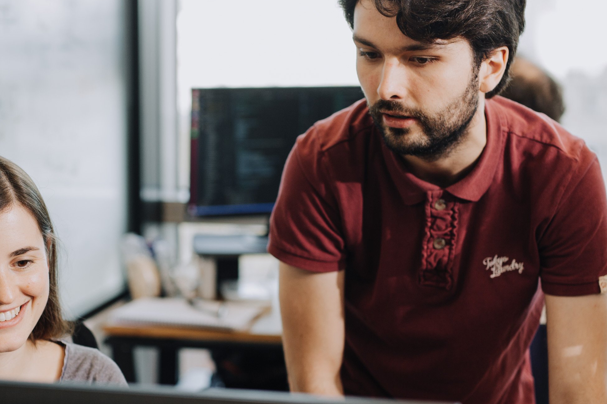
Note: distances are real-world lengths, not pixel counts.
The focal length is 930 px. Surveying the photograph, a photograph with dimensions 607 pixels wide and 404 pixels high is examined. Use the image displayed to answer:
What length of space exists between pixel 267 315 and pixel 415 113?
1452 millimetres

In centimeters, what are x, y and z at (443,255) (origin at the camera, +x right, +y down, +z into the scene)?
(22, 9, 148)

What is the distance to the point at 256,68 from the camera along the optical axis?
354cm

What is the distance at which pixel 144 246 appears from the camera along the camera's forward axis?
306 centimetres

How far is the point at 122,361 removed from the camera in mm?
2082

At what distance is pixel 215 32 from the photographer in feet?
11.7

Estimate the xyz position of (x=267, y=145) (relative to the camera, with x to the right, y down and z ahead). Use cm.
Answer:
(-12, -18, 298)

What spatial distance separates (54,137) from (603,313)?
1.93 metres

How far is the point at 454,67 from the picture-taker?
1.40 metres

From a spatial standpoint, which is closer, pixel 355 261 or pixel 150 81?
pixel 355 261

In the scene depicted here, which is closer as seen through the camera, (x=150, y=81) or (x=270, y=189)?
(x=270, y=189)

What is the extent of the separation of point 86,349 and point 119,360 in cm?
59

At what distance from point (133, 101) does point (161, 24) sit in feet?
1.05

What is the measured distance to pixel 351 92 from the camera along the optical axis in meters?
3.00

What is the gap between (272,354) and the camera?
2754 millimetres

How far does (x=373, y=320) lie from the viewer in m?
1.53

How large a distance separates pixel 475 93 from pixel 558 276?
11.8 inches

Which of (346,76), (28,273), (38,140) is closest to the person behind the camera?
(28,273)

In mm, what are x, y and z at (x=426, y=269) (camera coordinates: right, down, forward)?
(193, 107, 1484)

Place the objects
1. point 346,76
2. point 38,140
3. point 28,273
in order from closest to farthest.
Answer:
point 28,273, point 38,140, point 346,76

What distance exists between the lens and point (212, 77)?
141 inches

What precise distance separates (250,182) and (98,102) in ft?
2.18

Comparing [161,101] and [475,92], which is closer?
[475,92]
